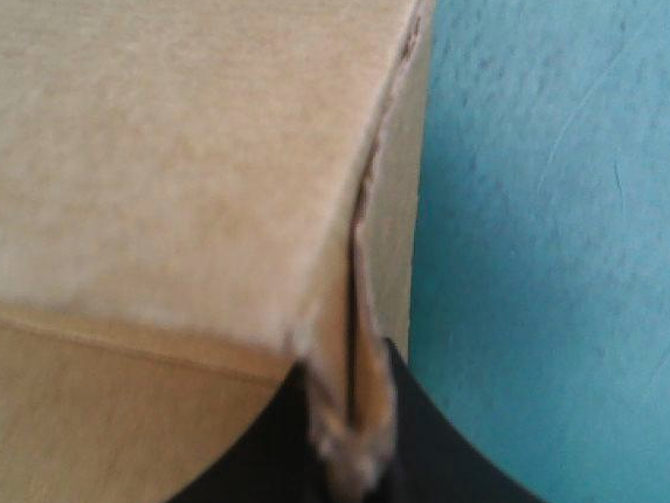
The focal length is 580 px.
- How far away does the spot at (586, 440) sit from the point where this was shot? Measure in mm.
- Close to 225 mm.
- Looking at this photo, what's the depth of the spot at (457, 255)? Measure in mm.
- I'd estimate 232 mm.
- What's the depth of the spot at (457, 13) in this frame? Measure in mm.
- The depth is 224 mm.
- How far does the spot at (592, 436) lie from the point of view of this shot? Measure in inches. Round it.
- 9 in from the camera.
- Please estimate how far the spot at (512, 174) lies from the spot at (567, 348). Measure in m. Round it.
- Estimated: 0.07 m.
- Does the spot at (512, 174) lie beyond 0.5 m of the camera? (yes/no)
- No
